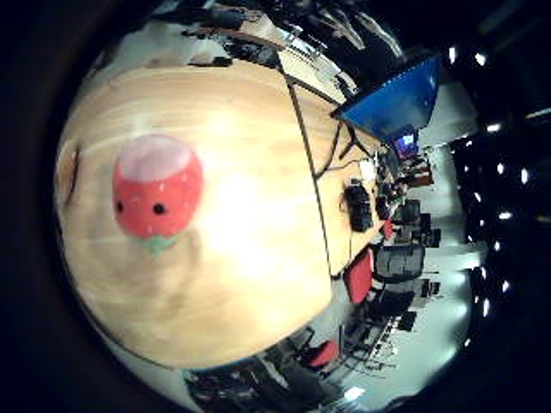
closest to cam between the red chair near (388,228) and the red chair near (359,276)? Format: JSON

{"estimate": "red chair near (359,276)"}

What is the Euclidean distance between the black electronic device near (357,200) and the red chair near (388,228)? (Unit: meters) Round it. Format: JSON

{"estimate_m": 1.81}

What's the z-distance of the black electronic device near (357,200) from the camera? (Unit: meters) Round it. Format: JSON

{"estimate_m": 0.46}

